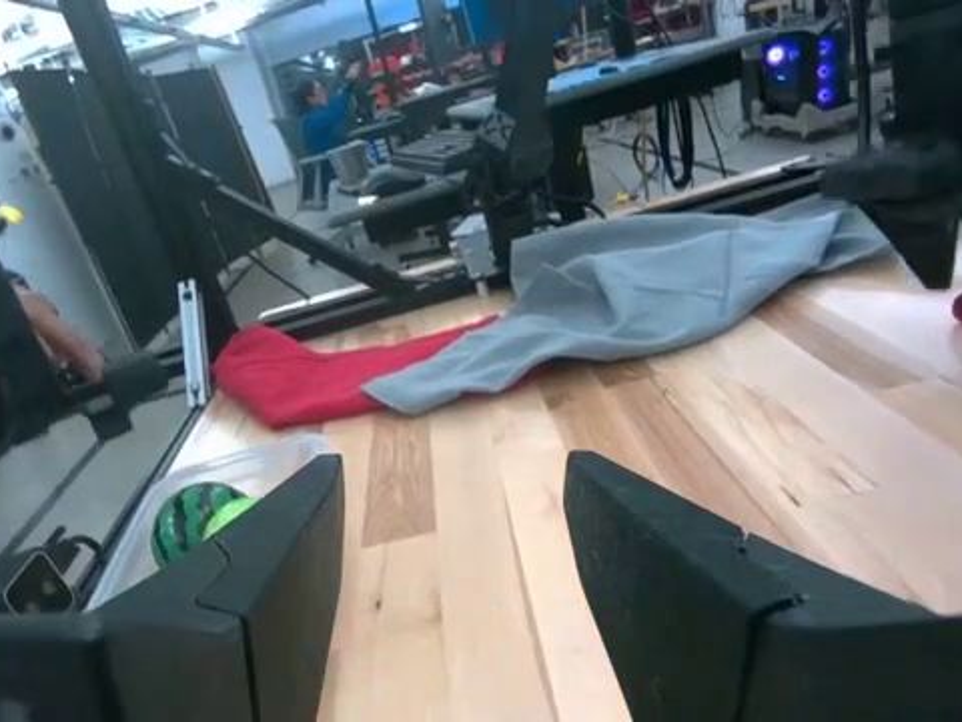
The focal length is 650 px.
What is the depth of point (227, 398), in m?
0.68
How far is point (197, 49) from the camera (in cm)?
460.8
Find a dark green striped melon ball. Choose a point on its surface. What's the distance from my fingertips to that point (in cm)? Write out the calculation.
Where the fingertips would meet: at (459, 476), depth ≈ 10.9 cm
Dark green striped melon ball: at (189, 508), depth ≈ 35.9 cm
Forward = object depth - fingertip depth = 35.9 - 10.9 = 25.0 cm
Right of the fingertips ≈ -12.4 cm
Down from the fingertips ≈ 6.0 cm
Straight-line distance = √(forward² + right² + down²) = √(25.0² + (-12.4)² + 6.0²) = 28.5 cm
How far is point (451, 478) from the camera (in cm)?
42.4
